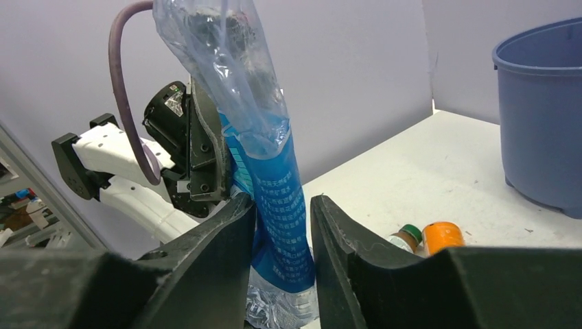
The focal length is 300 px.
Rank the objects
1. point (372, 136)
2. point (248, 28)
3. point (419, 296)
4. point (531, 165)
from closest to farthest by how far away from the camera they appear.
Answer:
1. point (419, 296)
2. point (248, 28)
3. point (531, 165)
4. point (372, 136)

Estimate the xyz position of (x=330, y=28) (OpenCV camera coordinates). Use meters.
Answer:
(0.105, -0.342, 0.748)

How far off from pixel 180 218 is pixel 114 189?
114mm

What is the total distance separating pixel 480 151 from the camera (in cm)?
71.6

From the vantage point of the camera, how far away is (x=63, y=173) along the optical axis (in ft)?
1.54

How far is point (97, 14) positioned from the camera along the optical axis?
1.791 ft

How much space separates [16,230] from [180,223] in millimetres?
1011

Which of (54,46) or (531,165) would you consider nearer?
(531,165)

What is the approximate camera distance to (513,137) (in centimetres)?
51.4

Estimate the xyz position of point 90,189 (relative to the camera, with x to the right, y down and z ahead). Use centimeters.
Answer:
(-31.5, 4.0, 46.7)

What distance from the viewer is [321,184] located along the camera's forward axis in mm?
814

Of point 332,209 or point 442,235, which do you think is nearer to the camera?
point 332,209

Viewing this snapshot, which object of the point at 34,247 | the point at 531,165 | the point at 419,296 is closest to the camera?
the point at 419,296

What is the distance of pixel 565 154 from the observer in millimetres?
447

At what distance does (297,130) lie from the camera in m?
0.82

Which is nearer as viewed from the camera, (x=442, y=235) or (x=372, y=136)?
(x=442, y=235)

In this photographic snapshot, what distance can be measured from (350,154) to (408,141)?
0.558 feet

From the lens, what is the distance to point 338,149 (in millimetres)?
894

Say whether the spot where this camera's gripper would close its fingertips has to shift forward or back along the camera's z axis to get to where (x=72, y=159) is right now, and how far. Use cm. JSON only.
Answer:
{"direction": "forward", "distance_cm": 28.3}

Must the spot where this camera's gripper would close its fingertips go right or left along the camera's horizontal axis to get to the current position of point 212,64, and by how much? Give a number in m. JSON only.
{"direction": "left", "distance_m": 0.023}

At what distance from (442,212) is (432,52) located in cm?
52.1

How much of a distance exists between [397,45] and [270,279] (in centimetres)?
87.4

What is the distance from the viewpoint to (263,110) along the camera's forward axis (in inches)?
4.09

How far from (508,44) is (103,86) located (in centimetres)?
77.2

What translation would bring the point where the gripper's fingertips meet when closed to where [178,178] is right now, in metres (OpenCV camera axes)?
(-0.126, -0.001, 0.200)

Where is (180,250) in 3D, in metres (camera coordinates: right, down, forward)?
(-0.028, 0.022, 0.077)

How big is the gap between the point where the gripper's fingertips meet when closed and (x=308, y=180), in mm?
748
